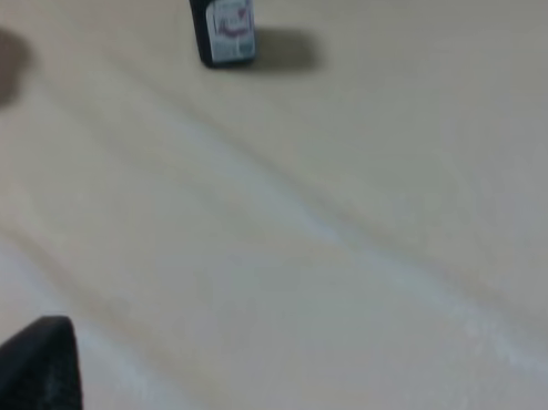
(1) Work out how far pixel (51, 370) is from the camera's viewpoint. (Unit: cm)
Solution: 10.9 centimeters.
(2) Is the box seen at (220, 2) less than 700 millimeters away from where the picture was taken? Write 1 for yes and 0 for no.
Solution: 1
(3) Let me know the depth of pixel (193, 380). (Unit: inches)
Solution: 14.9 inches.
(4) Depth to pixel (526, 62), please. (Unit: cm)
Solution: 49.1 centimeters.
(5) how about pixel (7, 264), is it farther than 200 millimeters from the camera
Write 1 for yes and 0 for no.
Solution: 1
